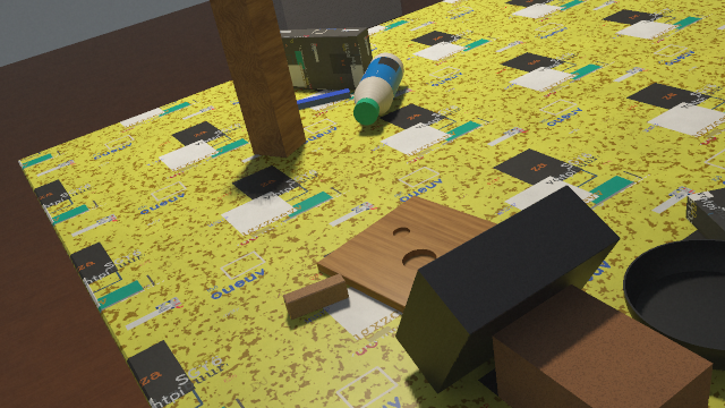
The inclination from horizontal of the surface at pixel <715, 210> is 1°.
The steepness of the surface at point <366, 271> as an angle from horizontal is 0°.
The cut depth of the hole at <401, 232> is 0.004m.
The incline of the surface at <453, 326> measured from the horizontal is 90°.
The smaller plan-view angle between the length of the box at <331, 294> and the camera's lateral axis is 22°.
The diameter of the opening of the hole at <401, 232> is 0.016m.
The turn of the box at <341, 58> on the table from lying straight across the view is 26°.
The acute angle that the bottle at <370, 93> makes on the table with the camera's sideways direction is 78°.
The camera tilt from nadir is 60°.
